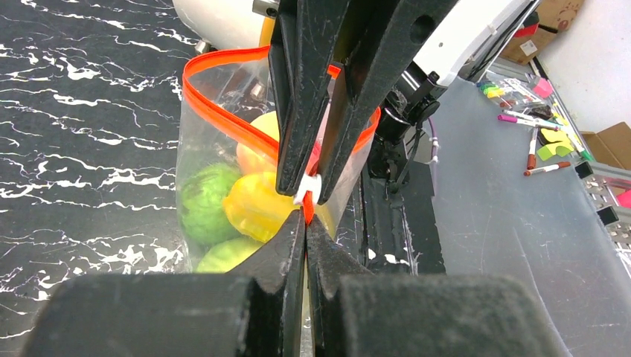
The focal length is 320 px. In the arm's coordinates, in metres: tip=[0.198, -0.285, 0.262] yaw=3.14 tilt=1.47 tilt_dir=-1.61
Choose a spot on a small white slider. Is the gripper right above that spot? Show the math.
Small white slider: at (306, 195)
Spot straight below the gripper: (237, 321)
Error right in the picture ~ -0.004 m
Error up in the picture ~ 0.005 m
Picture right, in the arm's axes = (cos(yaw), sin(yaw)) = (cos(3.14), sin(3.14)) = (-1.000, 0.002)
Picture up, in the arm's axes = (-sin(yaw), cos(yaw)) = (-0.002, -1.000)
Move = error right * picture right + error up * picture up = -0.004 * (-1.000, 0.002) + 0.005 * (-0.002, -1.000) = (0.004, -0.005) m
Target = tip + move = (0.198, -0.285) + (0.004, -0.005) = (0.202, -0.290) m
Length of the move = sqrt(0.004**2 + (-0.005)**2) = 0.006 m
Lined up (within 0.02 m)? 0.006 < 0.02, so yes
